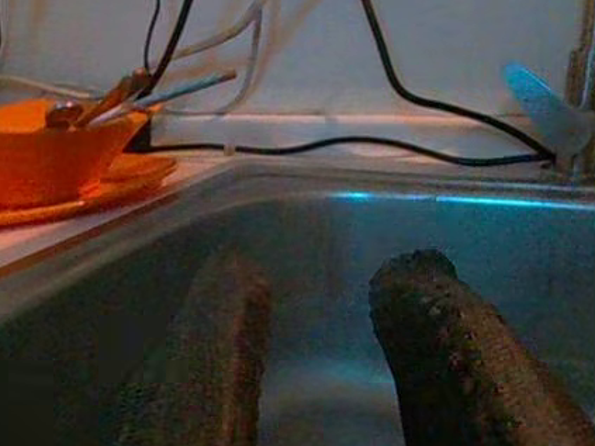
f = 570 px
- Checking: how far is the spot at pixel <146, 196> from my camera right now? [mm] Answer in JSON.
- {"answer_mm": 434}
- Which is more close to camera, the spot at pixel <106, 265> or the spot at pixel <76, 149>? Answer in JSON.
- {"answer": "spot at pixel <106, 265>"}
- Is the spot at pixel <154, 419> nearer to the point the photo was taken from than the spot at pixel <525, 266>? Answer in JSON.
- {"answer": true}
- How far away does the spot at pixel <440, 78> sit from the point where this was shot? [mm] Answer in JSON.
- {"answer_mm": 476}
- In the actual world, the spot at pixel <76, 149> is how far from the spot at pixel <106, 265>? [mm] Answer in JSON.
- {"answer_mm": 103}
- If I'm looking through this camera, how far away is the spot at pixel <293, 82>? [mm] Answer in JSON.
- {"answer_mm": 538}
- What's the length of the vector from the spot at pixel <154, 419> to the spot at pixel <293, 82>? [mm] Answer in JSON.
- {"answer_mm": 503}
